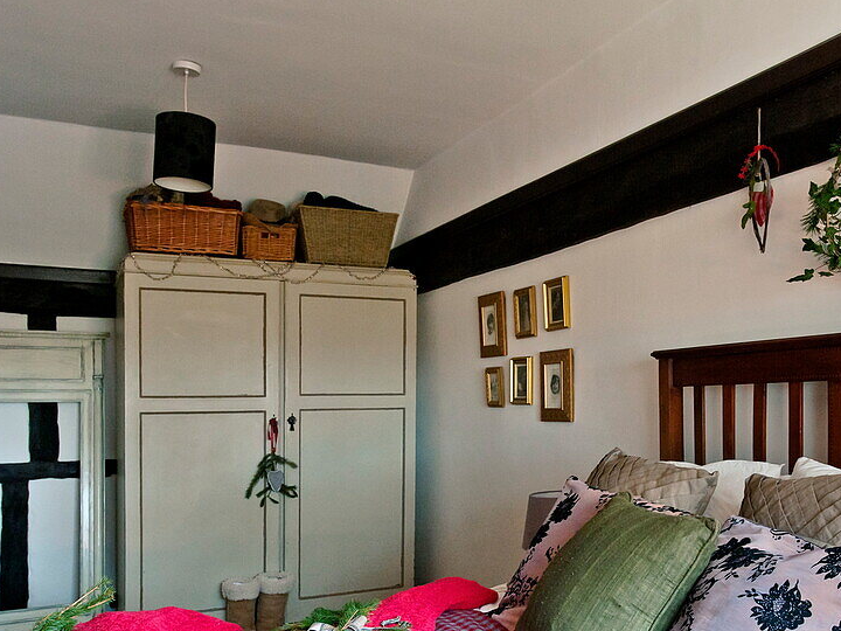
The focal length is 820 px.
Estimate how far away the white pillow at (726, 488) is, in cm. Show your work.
Edges: (679, 467), (775, 464)
Actual size ≈ 23.4 cm
Size in pixels = √((775 − 679)² + (467 − 464)²) = 96 px
Distance from the camera = focal length × actual size ÷ size in pixels = 820 × 23.4 ÷ 96 = 199.9 cm
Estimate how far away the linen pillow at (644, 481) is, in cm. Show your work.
Edges: (595, 464), (712, 494)
Actual size ≈ 28.7 cm
Size in pixels = √((712 − 595)² + (494 − 464)²) = 121 px
Distance from the camera = focal length × actual size ÷ size in pixels = 820 × 28.7 ÷ 121 = 194.5 cm
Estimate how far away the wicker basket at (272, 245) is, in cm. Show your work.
Edges: (241, 242), (296, 242)
Actual size ≈ 25.3 cm
Size in pixels = 296 − 241 = 55 px
Distance from the camera = focal length × actual size ÷ size in pixels = 820 × 25.3 ÷ 55 = 377.2 cm
